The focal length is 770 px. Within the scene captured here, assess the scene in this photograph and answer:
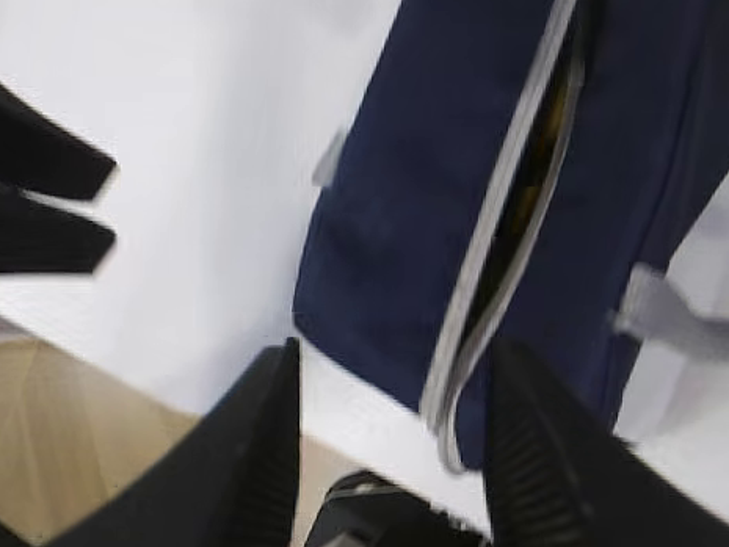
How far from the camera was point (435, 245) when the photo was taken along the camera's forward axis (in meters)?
0.260

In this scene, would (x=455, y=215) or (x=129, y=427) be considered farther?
(x=129, y=427)

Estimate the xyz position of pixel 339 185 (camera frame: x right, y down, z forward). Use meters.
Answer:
(-0.009, -0.030, 0.264)

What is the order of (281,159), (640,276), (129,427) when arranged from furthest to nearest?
1. (129,427)
2. (281,159)
3. (640,276)

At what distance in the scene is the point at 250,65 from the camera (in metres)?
0.533

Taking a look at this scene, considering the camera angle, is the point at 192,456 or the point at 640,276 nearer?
the point at 192,456

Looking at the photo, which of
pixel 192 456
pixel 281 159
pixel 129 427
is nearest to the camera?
pixel 192 456

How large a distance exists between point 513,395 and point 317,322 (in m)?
0.179

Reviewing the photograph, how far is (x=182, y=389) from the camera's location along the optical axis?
51.9 cm

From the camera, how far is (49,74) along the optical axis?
59.8cm

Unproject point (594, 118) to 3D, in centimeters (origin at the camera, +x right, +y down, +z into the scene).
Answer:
(7.5, -5.1, 24.6)

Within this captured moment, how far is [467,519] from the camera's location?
43.9 centimetres

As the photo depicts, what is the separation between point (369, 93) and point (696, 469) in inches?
10.62

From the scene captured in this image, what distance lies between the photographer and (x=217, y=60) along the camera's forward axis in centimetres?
54.3

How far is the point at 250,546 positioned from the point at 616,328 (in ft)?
0.591

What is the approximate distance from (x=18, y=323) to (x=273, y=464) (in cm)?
53.5

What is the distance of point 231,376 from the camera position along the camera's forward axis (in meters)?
0.507

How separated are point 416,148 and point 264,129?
28.1 cm

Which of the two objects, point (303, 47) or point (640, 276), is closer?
point (640, 276)

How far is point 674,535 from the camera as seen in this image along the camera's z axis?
0.231ft

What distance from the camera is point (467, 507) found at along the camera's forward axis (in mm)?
438

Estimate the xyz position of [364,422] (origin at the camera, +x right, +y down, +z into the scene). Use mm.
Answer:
(0, 89, 469)

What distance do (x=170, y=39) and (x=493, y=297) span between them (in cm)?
39.5
